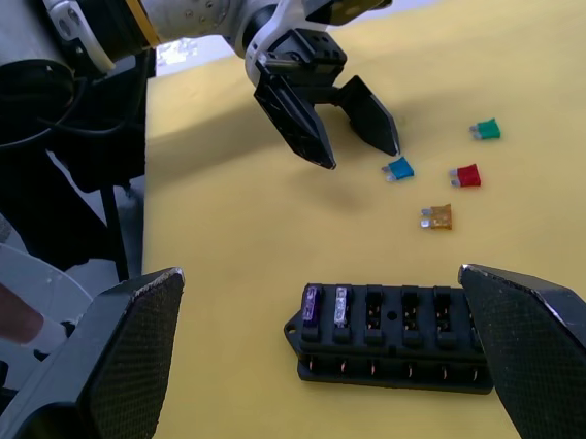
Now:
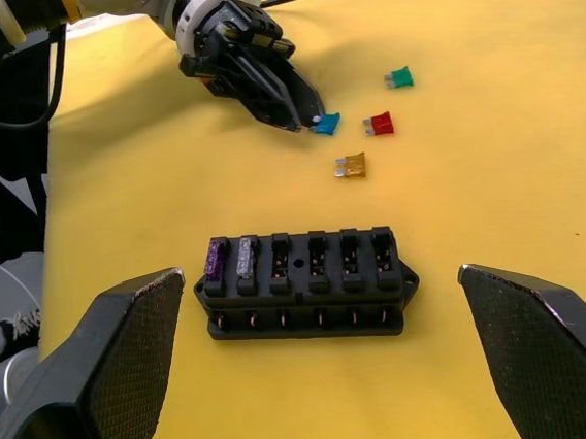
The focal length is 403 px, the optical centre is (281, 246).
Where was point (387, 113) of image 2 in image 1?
[474, 165]
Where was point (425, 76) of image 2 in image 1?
[513, 129]
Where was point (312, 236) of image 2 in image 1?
[406, 290]
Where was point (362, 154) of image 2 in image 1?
[448, 205]
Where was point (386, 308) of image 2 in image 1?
[478, 368]
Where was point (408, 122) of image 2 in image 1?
[494, 175]
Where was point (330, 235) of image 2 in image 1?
[423, 290]
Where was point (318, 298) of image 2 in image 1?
[411, 352]
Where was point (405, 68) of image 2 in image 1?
[493, 120]
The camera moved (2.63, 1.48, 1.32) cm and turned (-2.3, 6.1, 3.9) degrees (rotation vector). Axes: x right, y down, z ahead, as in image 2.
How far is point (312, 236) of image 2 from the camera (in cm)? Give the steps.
Same point in image 1: (406, 290)
Lens distortion: small
With the camera's turn undone = (406, 290) rotated by (2.3, -6.1, -3.9) degrees = (362, 266)
Parallax in x = 362 − 312 = 50 px
Pixels from centre = 362 − 281 = 81 px
Depth = (focal length × move right − pixels from centre × move ahead) / parallax = (403 × 2.63 − 81 × 1.32) / 50 = (1059.89 − 106.92) / 50 = 952.97 / 50 = 19.1 cm
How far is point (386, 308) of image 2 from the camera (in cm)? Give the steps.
Same point in image 1: (478, 368)
Lens distortion: small
With the camera's turn undone = (478, 368) rotated by (2.3, -6.1, -3.9) degrees = (432, 334)
Parallax in x = 432 − 386 = 46 px
Pixels from centre = 432 − 281 = 151 px
Depth = (focal length × move right − pixels from centre × move ahead) / parallax = (403 × 2.63 − 151 × 1.32) / 46 = (1059.89 − 199.32) / 46 = 860.57 / 46 = 18.7 cm
